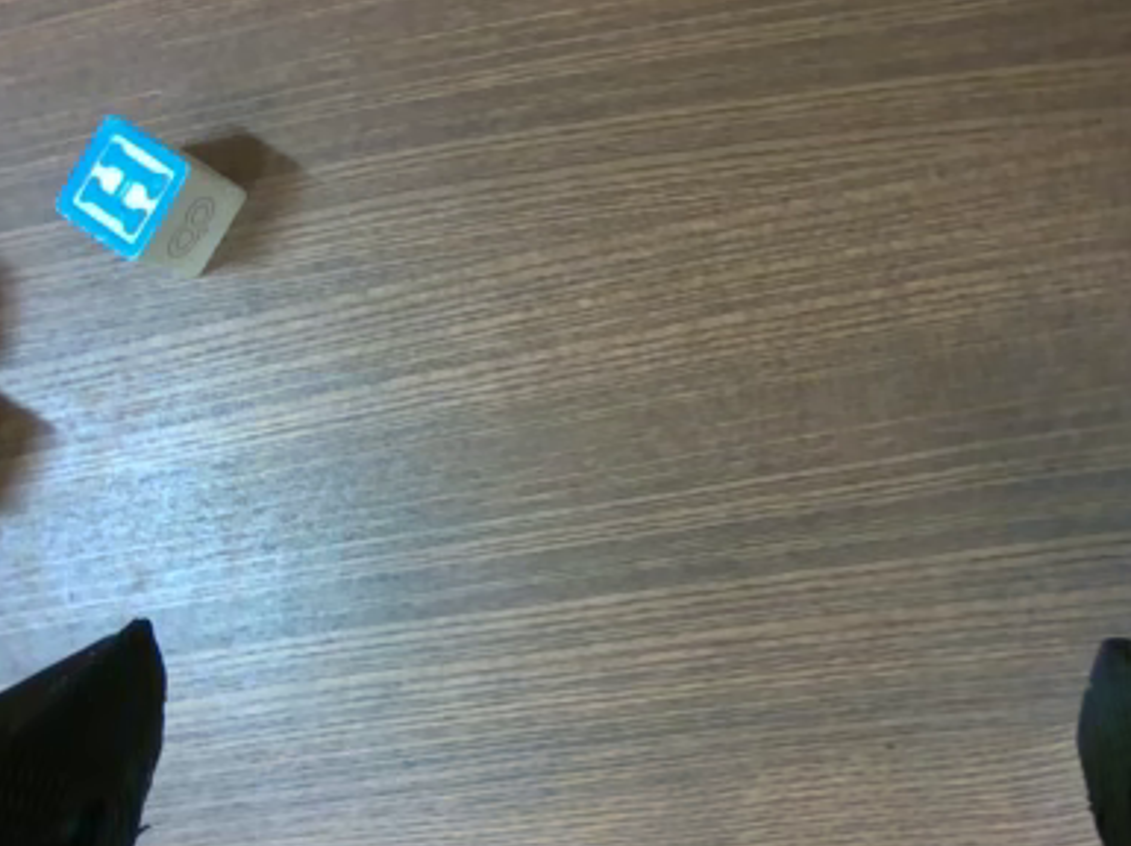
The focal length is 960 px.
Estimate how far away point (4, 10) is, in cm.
29.7
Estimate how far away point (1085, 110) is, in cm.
24.9
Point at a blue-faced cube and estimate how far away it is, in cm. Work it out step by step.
Location: (151, 204)
Endpoints: (119, 254), (176, 155)
Apparent size = √((176 − 119)² + (254 − 155)²) = 114 px
Physical size ≈ 3.0 cm
Distance from the camera = focal length × physical size / apparent size = 960 × 3.0 / 114 = 25.3 cm
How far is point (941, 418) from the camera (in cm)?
24.7
